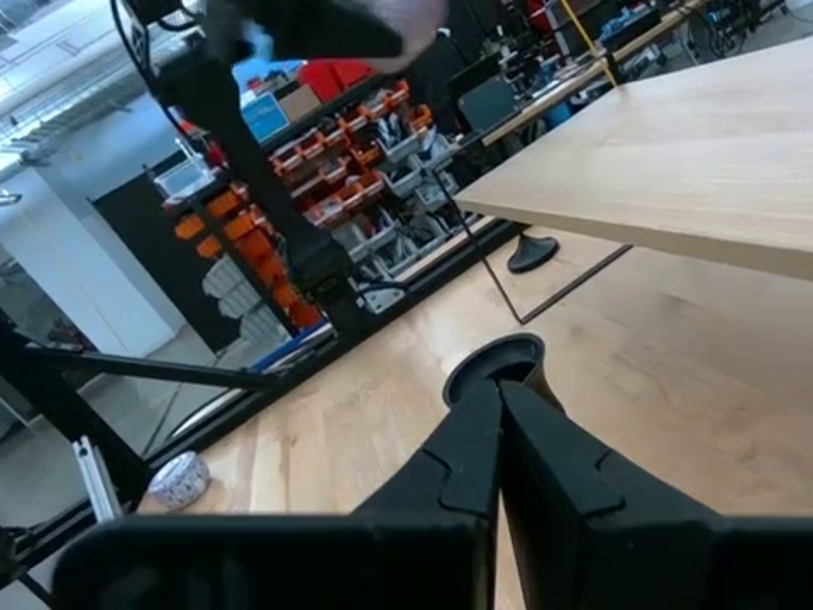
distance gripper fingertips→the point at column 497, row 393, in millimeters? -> 11 mm
